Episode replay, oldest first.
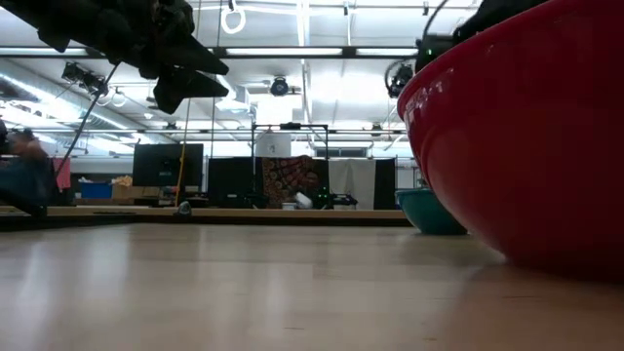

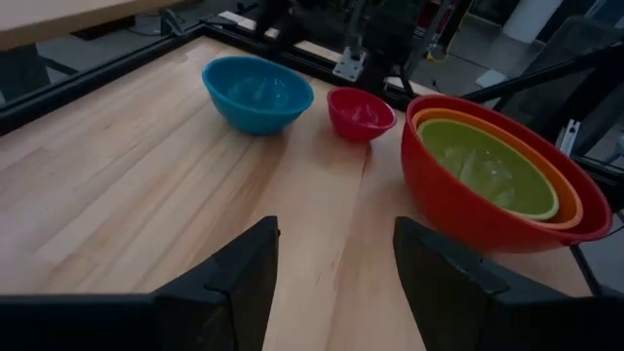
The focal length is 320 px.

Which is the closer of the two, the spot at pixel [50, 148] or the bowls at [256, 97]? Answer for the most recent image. the spot at pixel [50, 148]
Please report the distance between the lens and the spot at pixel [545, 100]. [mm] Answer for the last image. approximately 1376 mm
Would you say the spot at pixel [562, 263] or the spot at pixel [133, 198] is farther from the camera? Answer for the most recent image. the spot at pixel [562, 263]
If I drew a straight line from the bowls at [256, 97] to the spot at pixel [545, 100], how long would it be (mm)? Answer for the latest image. approximately 1437 mm
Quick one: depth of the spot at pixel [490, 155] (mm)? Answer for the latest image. approximately 465 mm
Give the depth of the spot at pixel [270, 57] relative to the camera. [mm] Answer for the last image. approximately 650 mm
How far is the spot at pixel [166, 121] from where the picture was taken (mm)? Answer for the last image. approximately 426 mm
